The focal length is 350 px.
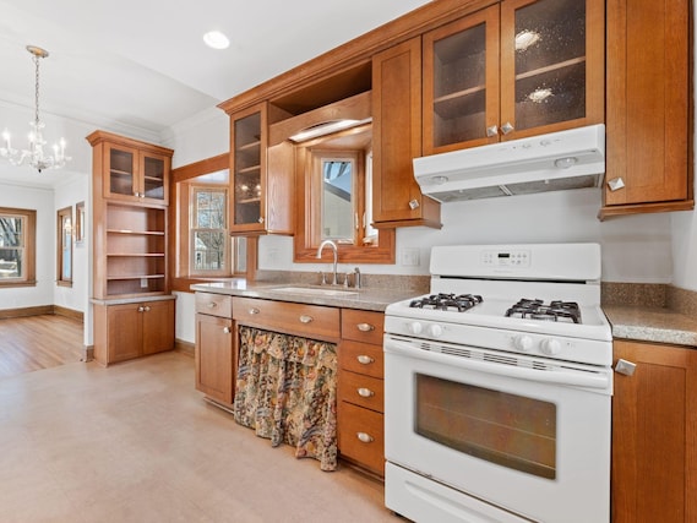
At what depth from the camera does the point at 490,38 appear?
1.80 m

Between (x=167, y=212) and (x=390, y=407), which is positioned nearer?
(x=390, y=407)

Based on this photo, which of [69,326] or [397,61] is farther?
[69,326]

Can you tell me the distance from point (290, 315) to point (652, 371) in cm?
167

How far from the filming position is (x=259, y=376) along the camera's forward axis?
238 centimetres

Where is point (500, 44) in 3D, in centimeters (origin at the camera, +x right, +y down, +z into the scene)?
(74, -107, 177)

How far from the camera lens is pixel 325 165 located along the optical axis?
9.63ft

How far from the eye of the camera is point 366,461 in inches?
74.1

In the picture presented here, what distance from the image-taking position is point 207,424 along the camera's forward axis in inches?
98.2

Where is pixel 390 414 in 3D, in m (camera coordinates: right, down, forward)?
(0.19, 0.72, 1.67)

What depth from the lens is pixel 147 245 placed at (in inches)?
178

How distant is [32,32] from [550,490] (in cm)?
420

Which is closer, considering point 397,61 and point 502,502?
point 502,502

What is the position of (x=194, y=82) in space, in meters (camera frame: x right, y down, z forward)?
(-1.26, -1.45, 2.79)

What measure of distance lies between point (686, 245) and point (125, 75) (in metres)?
4.16

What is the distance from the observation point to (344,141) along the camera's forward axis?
109 inches

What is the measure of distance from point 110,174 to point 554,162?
4396 mm

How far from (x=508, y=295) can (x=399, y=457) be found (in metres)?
0.98

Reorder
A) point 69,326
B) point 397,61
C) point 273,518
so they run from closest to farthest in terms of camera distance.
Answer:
point 273,518, point 397,61, point 69,326

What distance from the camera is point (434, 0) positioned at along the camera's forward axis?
1909 millimetres

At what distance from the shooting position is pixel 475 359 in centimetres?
141

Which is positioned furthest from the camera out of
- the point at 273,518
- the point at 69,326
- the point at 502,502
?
the point at 69,326

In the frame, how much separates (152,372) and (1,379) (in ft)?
4.59
